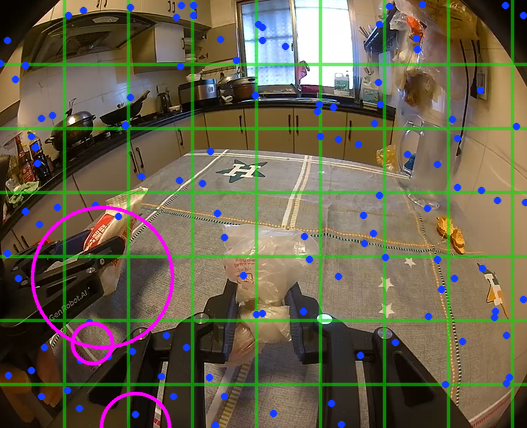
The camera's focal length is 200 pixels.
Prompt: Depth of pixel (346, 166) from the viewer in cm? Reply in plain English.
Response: From where the picture was taken, pixel (346, 166) is about 41.0 cm away.

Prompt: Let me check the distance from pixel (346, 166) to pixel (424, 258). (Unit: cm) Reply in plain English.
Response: Measured point to point, pixel (346, 166) and pixel (424, 258) are 28.1 cm apart.

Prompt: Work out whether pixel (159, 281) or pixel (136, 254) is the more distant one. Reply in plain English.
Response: Of pixel (159, 281) and pixel (136, 254), the one sitting further away is pixel (136, 254).

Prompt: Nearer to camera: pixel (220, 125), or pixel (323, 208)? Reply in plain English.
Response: Of pixel (220, 125) and pixel (323, 208), the lower depth value goes to pixel (323, 208).

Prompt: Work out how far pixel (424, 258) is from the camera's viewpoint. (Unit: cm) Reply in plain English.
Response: In camera coordinates, pixel (424, 258) has a depth of 19.2 cm.

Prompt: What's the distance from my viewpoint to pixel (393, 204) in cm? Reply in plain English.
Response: The depth at pixel (393, 204) is 28.8 cm.

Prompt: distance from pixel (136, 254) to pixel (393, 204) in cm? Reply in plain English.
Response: Pixel (393, 204) lies at a distance from pixel (136, 254) of about 39.7 cm.

